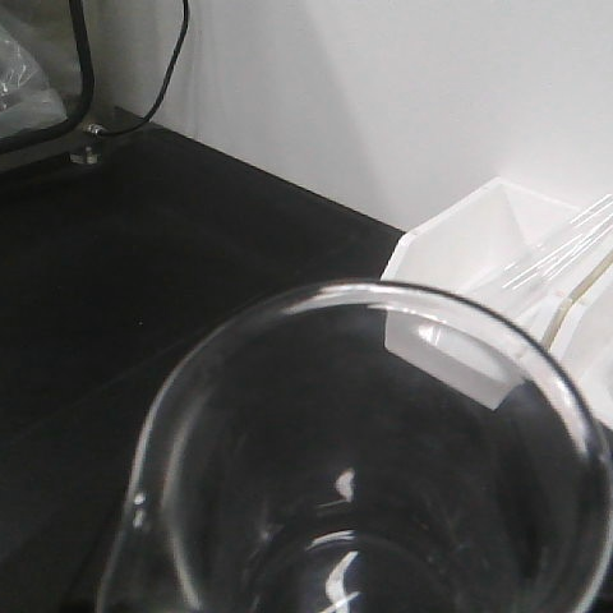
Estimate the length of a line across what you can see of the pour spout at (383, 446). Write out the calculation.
Real size ≈ 7.1 cm
Edges: (137, 446), (607, 446)
Size in the image = 607 − 137 = 470 px
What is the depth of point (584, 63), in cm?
61.6
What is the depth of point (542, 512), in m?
0.10
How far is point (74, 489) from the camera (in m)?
0.48
